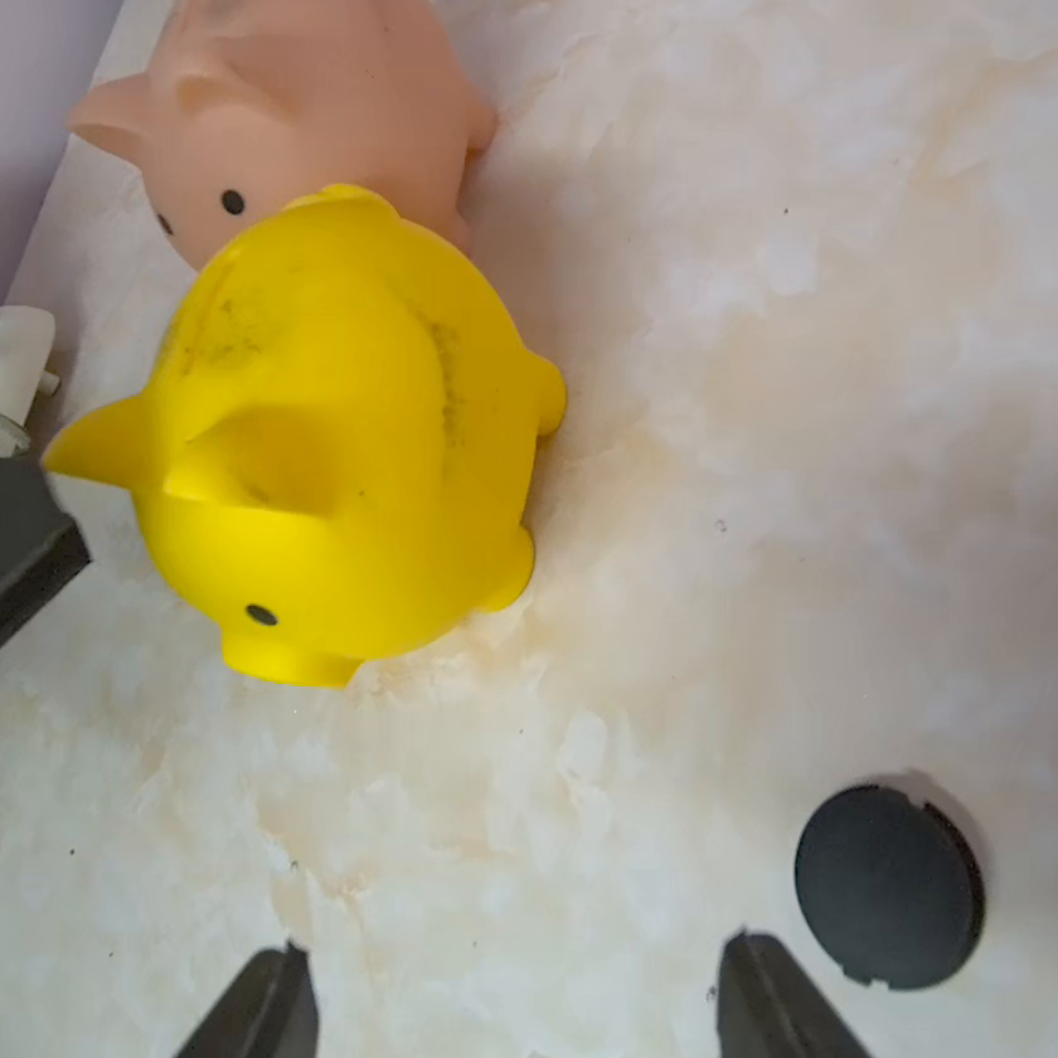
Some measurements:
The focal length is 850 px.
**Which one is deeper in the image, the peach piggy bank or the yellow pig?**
Of the yellow pig and the peach piggy bank, the one with the larger depth is the peach piggy bank.

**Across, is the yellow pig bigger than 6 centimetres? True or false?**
True.

